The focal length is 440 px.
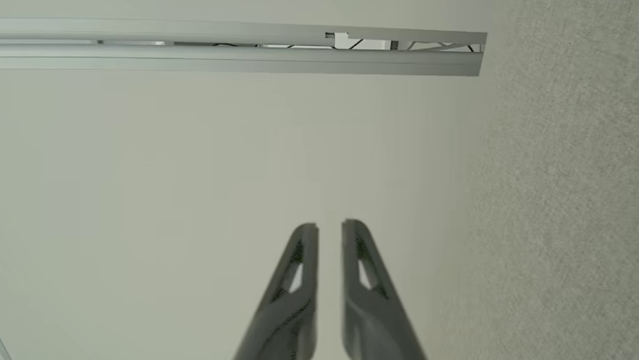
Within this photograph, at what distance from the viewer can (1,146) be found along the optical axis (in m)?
0.737

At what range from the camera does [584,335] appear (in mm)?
198

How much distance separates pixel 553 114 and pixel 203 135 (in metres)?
0.587

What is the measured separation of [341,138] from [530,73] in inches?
18.29

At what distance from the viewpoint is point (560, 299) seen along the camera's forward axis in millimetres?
221

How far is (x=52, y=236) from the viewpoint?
832 mm

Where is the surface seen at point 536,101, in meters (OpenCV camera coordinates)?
(0.132, -0.048, 0.262)

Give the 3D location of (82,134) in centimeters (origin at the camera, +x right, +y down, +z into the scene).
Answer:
(-39.6, -7.6, 72.6)

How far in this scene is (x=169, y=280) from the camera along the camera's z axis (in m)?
0.886

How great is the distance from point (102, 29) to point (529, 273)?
0.616 m

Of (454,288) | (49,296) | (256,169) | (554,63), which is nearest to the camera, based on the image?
(554,63)

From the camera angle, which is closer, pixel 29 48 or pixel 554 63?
pixel 554 63

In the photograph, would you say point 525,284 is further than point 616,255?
Yes

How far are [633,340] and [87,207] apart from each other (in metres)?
0.832

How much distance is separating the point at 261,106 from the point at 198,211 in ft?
0.787

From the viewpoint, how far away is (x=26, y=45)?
61.6 cm

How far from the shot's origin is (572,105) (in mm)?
219

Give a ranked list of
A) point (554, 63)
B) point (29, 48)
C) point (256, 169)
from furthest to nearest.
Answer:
point (256, 169) → point (29, 48) → point (554, 63)

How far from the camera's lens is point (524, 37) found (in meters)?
0.286

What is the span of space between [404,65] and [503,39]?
0.343 meters

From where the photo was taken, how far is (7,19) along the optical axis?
59.5cm

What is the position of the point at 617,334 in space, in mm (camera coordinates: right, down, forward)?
(120, 63, 177)

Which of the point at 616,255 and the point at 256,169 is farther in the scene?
the point at 256,169
